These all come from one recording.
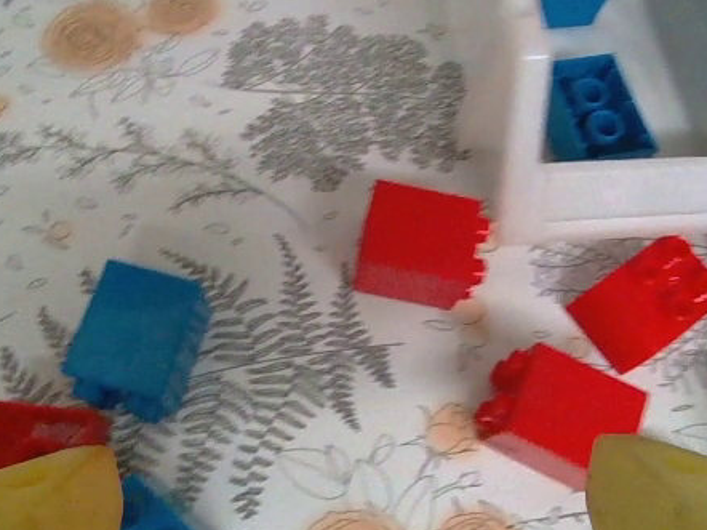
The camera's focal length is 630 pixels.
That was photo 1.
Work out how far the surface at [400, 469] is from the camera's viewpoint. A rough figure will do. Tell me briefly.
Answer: About 21 cm from the camera.
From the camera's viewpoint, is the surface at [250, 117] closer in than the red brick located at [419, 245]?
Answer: No.
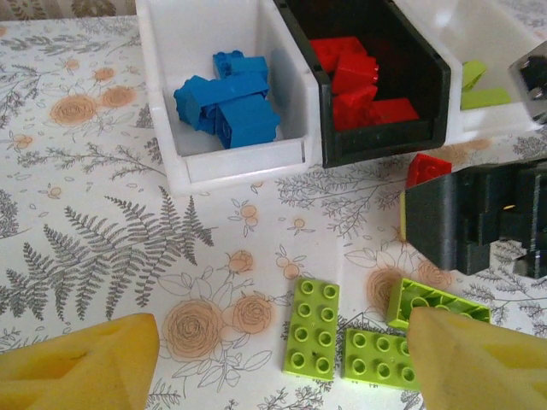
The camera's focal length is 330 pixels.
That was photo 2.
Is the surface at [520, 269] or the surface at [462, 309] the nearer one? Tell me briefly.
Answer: The closer one is the surface at [520, 269].
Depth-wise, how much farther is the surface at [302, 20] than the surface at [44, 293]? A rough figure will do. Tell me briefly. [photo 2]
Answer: About 11 cm.
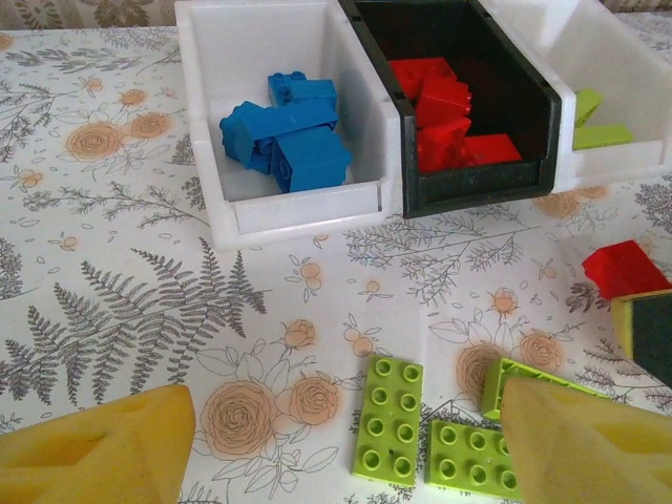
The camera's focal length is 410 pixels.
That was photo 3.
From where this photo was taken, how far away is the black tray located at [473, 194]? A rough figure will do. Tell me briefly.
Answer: It's about 28 cm away.
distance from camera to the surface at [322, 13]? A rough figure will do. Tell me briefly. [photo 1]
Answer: It's roughly 28 cm from the lens.
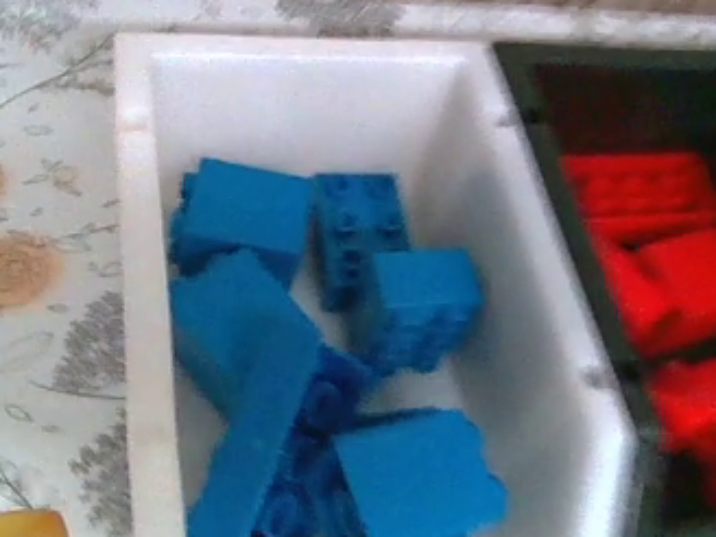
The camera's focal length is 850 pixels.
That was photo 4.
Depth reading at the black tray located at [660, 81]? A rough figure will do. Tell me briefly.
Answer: About 30 cm.
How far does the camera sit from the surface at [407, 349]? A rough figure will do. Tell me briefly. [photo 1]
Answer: 23 cm.
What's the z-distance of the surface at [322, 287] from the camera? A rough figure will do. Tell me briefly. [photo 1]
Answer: 23 cm from the camera.
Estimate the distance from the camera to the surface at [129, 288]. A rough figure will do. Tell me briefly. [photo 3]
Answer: I'd estimate 25 cm.
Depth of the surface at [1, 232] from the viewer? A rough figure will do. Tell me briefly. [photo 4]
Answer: The surface at [1, 232] sits about 30 cm away.
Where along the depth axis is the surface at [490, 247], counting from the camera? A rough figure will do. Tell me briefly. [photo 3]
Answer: Roughly 30 cm.
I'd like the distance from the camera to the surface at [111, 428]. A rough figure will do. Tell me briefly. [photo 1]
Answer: 21 cm.
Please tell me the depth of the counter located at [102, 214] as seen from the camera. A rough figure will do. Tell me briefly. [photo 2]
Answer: Roughly 26 cm.
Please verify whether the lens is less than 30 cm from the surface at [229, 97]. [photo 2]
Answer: Yes.
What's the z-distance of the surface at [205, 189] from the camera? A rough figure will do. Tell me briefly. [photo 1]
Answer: It's 24 cm away.
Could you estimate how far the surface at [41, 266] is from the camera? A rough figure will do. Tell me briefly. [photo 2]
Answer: Estimated at 24 cm.
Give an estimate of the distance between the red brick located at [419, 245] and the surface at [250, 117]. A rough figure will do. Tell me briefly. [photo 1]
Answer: Looks like 10 cm.
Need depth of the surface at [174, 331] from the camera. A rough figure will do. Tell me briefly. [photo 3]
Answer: Somewhere near 24 cm.
